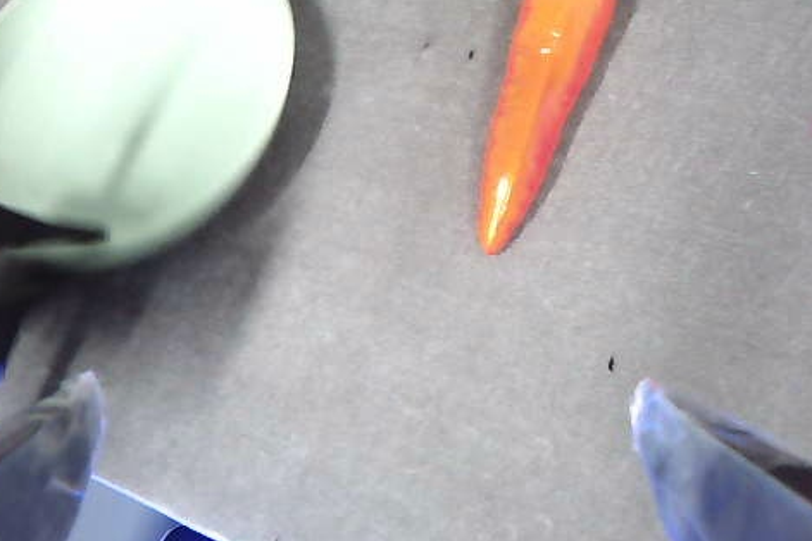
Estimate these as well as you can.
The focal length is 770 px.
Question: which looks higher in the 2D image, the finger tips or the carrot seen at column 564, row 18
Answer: The carrot seen at column 564, row 18 is higher in the 2D image.

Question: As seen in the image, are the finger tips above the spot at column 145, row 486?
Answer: Yes.

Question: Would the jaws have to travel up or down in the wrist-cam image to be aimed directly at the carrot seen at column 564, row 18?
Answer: Move up in the image.

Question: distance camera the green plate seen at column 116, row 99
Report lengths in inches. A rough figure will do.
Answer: Close to 17 in.

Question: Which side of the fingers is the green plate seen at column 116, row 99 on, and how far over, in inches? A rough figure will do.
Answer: Roughly 6 in to the left for the green plate seen at column 116, row 99.

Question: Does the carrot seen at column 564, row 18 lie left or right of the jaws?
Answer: I'd say right.

